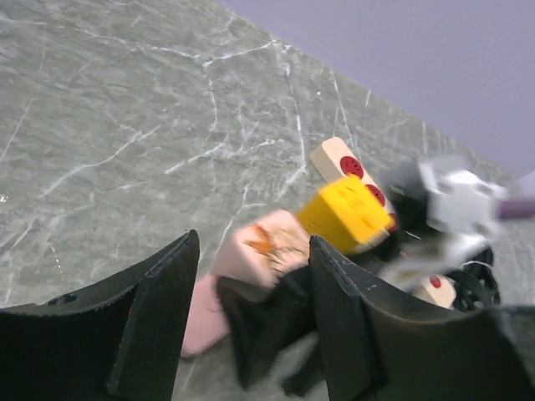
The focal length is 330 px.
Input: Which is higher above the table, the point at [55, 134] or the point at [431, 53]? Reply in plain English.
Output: The point at [431, 53] is higher.
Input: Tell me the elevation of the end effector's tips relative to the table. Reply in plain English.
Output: The drop is 145 millimeters.
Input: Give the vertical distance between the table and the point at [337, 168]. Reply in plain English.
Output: It's 28 millimeters up.
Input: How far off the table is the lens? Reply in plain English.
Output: The camera is at 267 millimeters.
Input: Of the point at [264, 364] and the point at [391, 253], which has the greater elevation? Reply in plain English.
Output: The point at [391, 253] is higher.
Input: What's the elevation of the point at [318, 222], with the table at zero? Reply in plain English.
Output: Its height is 63 millimeters.
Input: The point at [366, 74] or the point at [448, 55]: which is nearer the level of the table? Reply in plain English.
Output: It's the point at [366, 74].
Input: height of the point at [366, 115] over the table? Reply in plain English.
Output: Its height is 0 millimeters.
